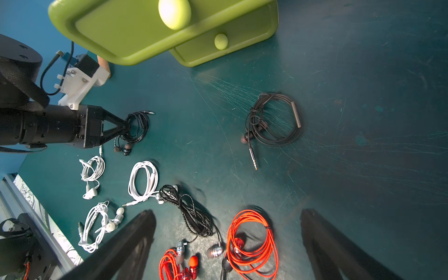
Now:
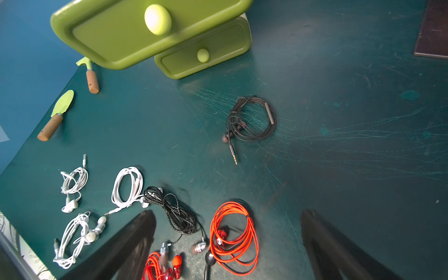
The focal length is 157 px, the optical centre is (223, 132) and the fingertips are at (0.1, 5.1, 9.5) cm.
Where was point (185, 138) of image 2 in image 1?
[200, 135]
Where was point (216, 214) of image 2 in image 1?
[233, 221]
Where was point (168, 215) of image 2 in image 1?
[184, 216]
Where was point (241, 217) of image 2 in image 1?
[260, 226]
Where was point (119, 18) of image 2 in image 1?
[127, 7]
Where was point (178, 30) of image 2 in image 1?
[198, 20]
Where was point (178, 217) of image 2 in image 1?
[194, 219]
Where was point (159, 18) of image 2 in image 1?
[176, 9]
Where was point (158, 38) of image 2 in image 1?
[174, 31]
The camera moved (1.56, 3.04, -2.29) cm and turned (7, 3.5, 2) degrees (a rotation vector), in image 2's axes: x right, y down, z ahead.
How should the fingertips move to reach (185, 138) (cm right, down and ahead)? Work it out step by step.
In image 1: (200, 135)
Lens distortion: small
Without the rotation = (200, 135) rotated by (-7, -3.5, -2) degrees = (190, 155)
Shift in y = 155 - 138 = 17 px
Pixels from centre = 155 - 132 = 23 px
Depth = (focal length × move down - pixels from centre × move ahead) / shift = (157 × 3.04 - 23 × (-2.29)) / 17 = (477.28 - (-52.67)) / 17 = 529.95 / 17 = 31.2 cm
Right of the camera = (x - centre x) × depth / focal length = (185 - 223) × 31.2 / 157 = -7.6 cm
Down from the camera = (y - centre y) × depth / focal length = (138 - 132) × 31.2 / 157 = 1.2 cm
From the fingertips = (right, down, depth) - fingertips = (-7.6, 1.2, 31.2) - (0.1, 5.1, 9.5) = (-7.7, -3.9, 21.7) cm
Between the fingers? no
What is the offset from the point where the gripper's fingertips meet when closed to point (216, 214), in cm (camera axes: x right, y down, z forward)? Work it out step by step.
In image 1: (233, 221)
Lens distortion: small
Without the rotation = (233, 221) rotated by (-7, -3.5, -2) degrees = (228, 248)
Shift in y = 248 - 214 = 34 px
Pixels from centre = 248 - 132 = 116 px
Depth = (focal length × move down - pixels from centre × move ahead) / shift = (157 × 3.04 - 116 × (-2.29)) / 34 = (477.28 - (-265.64)) / 34 = 742.92 / 34 = 21.9 cm
Right of the camera ≈ -1.0 cm
Down from the camera ≈ 10.6 cm
From the fingertips = (right, down, depth) - fingertips = (-1.0, 10.6, 21.9) - (0.1, 5.1, 9.5) = (-1.1, 5.5, 12.4) cm
Between the fingers? no
